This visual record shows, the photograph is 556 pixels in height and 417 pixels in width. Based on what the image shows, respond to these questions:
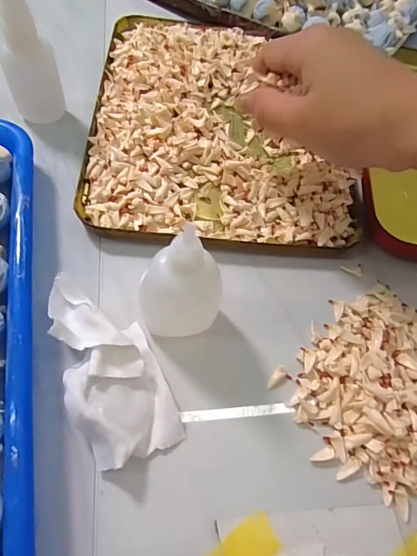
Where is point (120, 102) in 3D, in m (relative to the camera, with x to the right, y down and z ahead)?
(-0.069, -0.138, 0.306)

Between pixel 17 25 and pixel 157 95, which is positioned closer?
pixel 17 25

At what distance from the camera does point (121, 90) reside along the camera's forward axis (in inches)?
12.25

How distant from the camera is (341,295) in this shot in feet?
0.868

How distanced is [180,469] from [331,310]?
0.444 ft

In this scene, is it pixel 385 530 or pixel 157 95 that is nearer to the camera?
pixel 385 530

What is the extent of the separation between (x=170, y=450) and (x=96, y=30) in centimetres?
37.8

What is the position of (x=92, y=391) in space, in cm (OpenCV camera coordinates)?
(-6.1, 6.0, 20.5)

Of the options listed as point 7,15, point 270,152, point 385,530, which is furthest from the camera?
point 270,152

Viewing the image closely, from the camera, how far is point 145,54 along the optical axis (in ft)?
1.093

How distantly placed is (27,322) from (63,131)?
17.5cm

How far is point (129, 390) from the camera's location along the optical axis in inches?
8.37

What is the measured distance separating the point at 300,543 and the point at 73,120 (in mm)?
324

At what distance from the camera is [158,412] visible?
21.4cm

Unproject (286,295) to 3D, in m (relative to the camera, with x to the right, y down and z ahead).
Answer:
(0.052, 0.012, 0.260)

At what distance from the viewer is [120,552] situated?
185 millimetres

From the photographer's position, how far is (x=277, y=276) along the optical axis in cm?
26.5

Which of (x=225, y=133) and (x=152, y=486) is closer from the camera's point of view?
(x=152, y=486)

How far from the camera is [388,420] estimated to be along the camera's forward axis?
0.700 feet

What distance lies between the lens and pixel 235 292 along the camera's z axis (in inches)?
9.99

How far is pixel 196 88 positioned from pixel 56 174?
0.467ft

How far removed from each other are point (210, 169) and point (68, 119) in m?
0.123

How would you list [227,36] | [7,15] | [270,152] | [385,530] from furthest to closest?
[227,36], [270,152], [7,15], [385,530]
